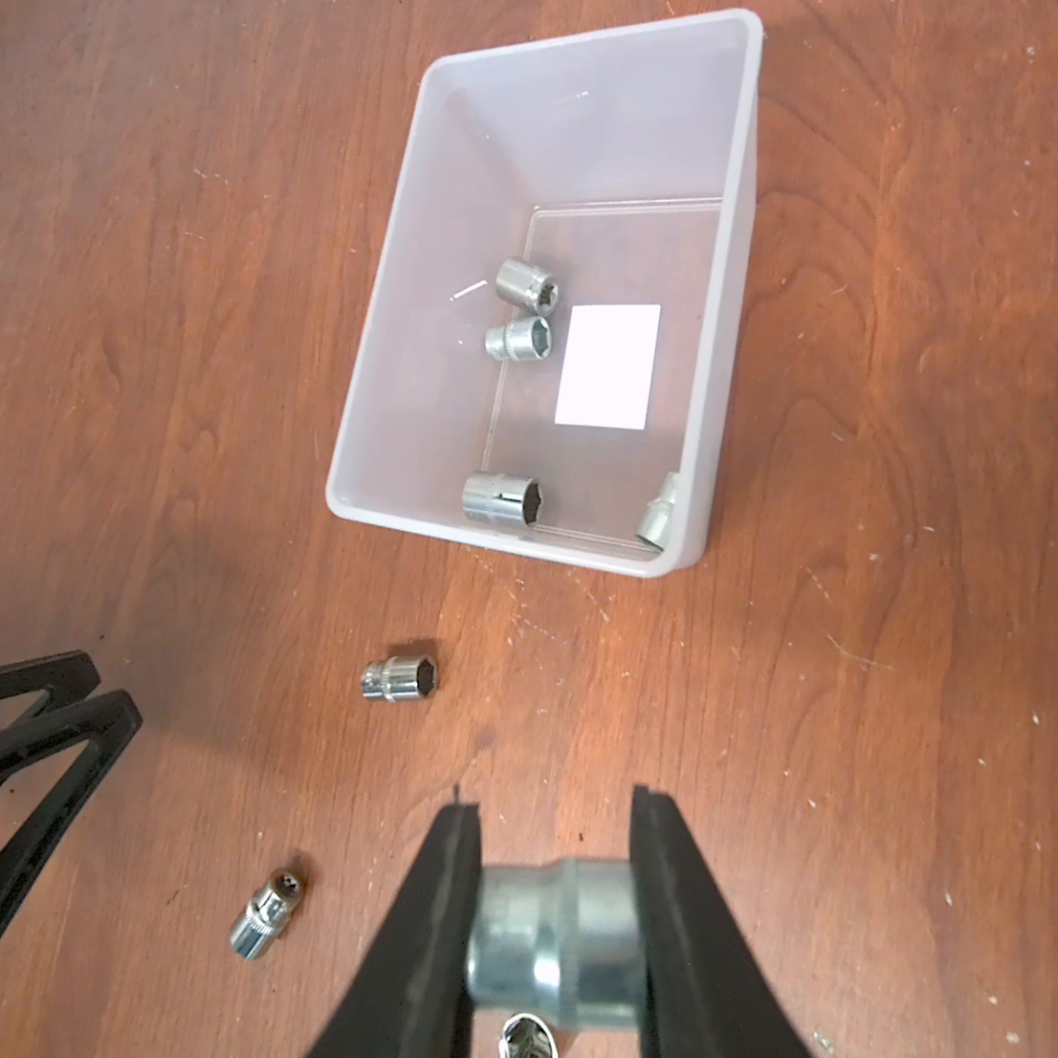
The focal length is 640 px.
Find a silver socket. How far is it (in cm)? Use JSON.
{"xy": [394, 681], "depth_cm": 24.2}
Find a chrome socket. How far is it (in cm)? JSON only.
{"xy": [522, 282], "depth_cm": 25.0}
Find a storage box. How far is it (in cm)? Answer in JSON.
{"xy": [580, 155], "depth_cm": 23.8}
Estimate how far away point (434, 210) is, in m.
0.222
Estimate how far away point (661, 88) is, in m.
0.201
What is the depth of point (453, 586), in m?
0.256
